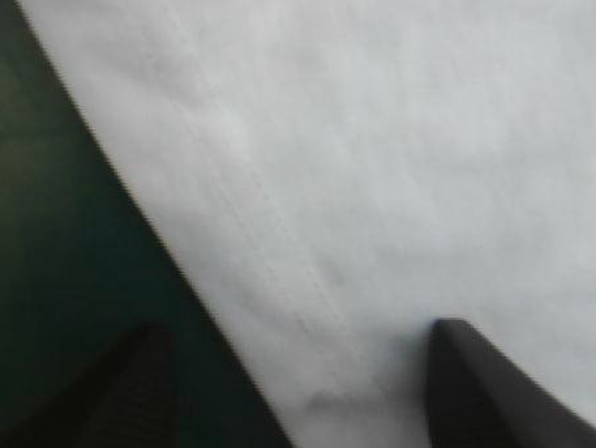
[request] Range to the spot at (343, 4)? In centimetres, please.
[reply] 9.8
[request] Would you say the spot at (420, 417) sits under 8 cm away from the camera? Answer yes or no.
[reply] no
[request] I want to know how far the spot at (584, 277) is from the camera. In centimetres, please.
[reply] 11.7
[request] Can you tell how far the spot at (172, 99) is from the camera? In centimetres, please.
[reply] 10.1
